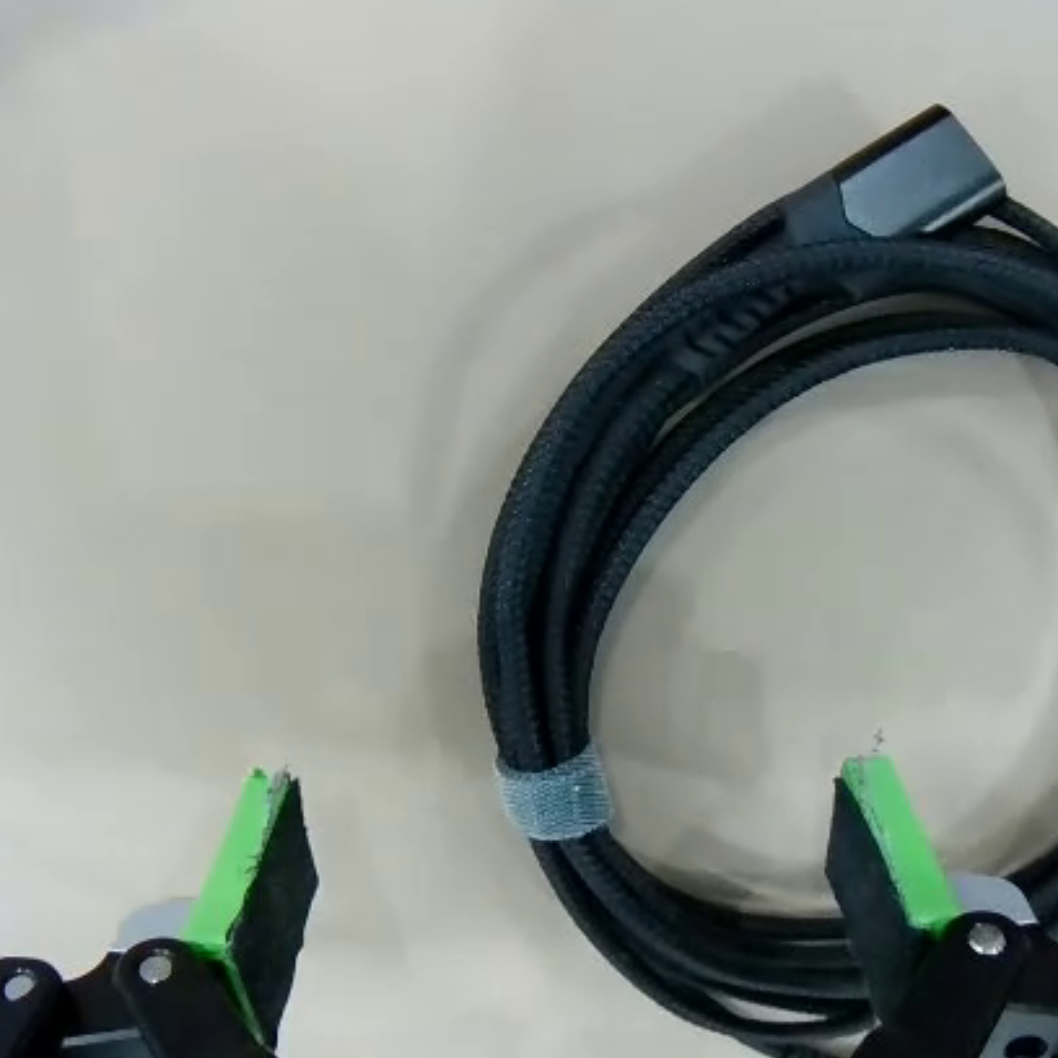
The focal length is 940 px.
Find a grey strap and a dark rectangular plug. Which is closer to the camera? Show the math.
Grey strap: pixel (561, 794), depth ≈ 14.6 cm
Dark rectangular plug: pixel (901, 175), depth ≈ 12.6 cm
Compare the depths: 12.6 < 14.6
Closer: dark rectangular plug
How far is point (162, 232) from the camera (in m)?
0.140
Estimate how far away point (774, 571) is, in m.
0.153
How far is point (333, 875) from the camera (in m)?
0.166
